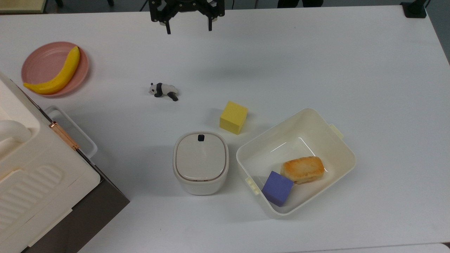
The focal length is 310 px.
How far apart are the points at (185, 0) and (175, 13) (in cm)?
6.0
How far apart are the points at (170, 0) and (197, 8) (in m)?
0.051
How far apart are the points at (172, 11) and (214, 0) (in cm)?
8.3
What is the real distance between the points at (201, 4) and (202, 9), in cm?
0.9
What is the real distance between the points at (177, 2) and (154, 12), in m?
0.049
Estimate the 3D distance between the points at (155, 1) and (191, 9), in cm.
7.0
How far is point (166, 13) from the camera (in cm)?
61.9
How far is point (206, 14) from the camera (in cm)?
63.1
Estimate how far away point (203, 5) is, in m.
0.626
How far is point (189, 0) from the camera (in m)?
0.555
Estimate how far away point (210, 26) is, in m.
0.669
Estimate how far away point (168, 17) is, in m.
0.623
